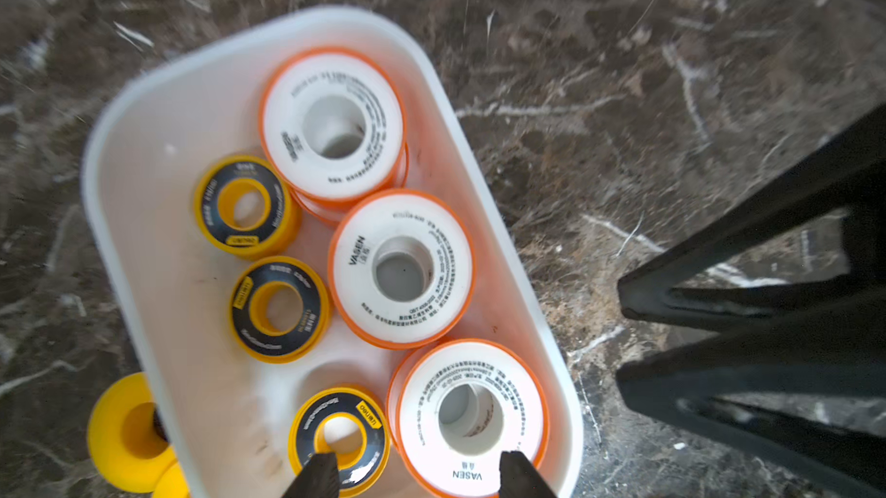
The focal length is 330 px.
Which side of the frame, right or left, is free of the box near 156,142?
right
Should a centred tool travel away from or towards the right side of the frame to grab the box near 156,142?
away from
